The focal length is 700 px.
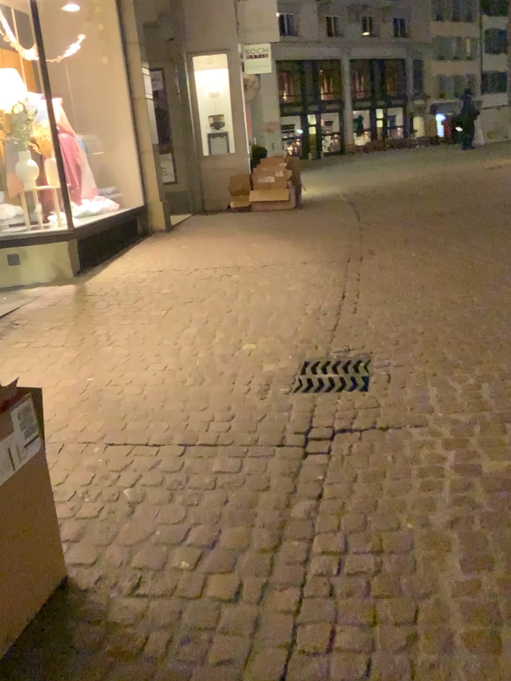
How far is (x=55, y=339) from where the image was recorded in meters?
4.44

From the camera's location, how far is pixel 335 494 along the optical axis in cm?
245

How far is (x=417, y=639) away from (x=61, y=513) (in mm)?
1293

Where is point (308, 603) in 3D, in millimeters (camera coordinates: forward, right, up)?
(1952, 149, -732)

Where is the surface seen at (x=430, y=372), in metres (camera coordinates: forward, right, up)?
(3.34, 0.83, -0.15)

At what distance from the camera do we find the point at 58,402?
3.45 meters

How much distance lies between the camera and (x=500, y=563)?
196 cm

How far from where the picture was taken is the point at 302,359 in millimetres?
3734

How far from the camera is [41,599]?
79.2 inches

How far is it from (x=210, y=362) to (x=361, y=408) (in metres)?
1.04

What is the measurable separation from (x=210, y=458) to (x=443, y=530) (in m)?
1.00

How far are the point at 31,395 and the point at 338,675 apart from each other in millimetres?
1093

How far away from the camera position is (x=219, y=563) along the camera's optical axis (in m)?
2.16

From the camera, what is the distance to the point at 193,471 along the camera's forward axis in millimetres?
2700

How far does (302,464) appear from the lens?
2679 mm

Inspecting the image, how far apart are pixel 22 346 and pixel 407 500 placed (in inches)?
113

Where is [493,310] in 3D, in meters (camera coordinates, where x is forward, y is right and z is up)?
(4.10, 1.39, 0.18)
